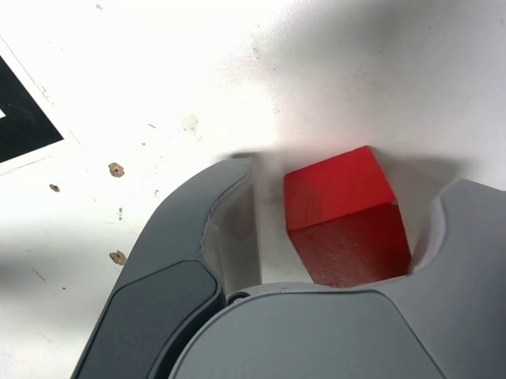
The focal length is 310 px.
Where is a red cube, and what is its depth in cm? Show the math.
Position in the image: (345, 228)
Opposite edges: (291, 241), (398, 206)
Apparent size = sqrt((398 - 291)^2 + (241 - 206)^2) = 113 px
Physical size: about 3.9 cm
Depth = focal length * physical size / apparent size = 310 * 3.9 / 113 = 10.7 cm
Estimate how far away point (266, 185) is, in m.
0.148
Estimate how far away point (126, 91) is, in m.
0.127
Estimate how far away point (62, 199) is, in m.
0.163
